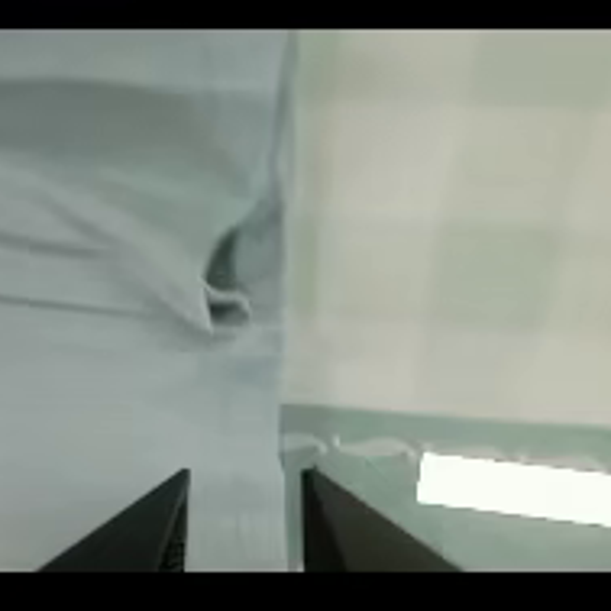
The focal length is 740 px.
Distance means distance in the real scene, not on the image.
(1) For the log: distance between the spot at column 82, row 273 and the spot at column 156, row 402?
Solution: Looks like 6.3 centimeters.
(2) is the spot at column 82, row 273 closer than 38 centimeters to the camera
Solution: Yes
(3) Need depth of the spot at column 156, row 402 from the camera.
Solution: The depth is 30.5 centimeters.
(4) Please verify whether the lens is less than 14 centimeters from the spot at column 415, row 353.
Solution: No
